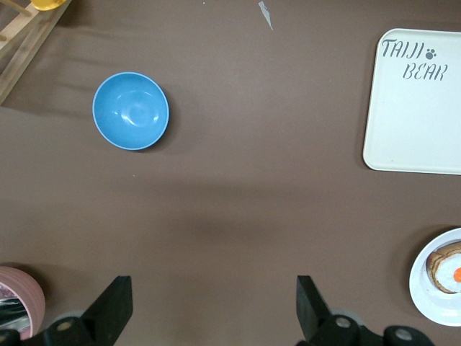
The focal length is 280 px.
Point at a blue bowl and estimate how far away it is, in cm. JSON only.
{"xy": [130, 104], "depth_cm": 52.3}
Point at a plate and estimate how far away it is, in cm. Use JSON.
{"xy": [413, 125], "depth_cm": 54.8}
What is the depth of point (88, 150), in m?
0.552
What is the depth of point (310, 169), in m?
0.562
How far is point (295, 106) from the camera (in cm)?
54.1
